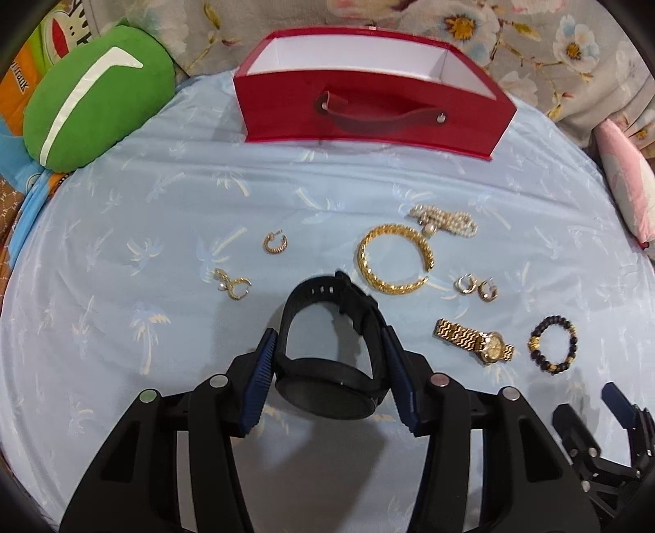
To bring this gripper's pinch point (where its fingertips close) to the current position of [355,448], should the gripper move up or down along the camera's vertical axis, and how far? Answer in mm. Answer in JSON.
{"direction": "down", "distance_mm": 72}

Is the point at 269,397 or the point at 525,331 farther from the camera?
the point at 525,331

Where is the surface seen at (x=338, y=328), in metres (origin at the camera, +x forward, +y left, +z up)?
(0.158, -0.007, -0.040)

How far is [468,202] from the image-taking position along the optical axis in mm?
224

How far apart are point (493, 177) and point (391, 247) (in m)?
0.195

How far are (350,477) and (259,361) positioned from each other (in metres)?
0.098

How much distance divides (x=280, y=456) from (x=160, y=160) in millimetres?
345

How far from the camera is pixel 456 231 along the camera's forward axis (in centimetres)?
20.0

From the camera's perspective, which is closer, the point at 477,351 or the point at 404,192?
the point at 477,351

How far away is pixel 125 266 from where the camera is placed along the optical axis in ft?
0.575

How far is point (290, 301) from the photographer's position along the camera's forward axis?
0.140 metres

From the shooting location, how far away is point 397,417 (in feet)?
0.422

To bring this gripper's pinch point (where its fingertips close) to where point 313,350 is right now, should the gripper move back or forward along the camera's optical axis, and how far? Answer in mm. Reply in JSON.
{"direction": "forward", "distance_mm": 20}

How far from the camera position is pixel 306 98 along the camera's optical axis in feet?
0.715

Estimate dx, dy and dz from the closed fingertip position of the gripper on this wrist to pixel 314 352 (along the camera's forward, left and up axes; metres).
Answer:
(0.019, 0.008, -0.019)

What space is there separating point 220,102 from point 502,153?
44.4cm

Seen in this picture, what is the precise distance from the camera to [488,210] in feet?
0.725

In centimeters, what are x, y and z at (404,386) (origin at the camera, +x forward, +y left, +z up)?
(7.7, -2.6, -4.1)

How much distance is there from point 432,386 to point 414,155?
0.260 m

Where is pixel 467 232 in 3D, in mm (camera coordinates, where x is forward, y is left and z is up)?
(202, -126, 31)

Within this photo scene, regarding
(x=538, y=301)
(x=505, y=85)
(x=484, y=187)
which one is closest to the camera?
(x=538, y=301)

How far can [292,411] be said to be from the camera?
130 millimetres

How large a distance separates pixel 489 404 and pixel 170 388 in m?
0.176

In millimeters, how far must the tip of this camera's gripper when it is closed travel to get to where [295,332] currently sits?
33

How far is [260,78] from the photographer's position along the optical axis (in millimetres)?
193

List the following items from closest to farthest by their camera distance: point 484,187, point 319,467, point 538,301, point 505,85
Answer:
1. point 319,467
2. point 538,301
3. point 484,187
4. point 505,85
